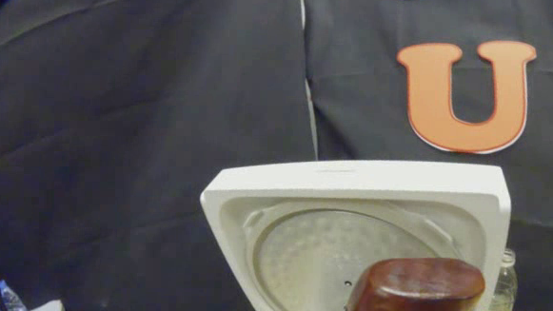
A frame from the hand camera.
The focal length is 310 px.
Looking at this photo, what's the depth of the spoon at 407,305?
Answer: I'd estimate 59 millimeters.
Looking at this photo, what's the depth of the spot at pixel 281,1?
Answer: I'd estimate 855 millimeters.
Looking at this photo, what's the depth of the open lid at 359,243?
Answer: I'd estimate 182 millimeters.
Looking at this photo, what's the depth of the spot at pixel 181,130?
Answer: I'd estimate 934 millimeters.
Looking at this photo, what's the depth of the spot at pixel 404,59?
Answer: I'd estimate 673 millimeters.
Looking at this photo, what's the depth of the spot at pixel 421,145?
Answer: I'd estimate 663 millimeters.
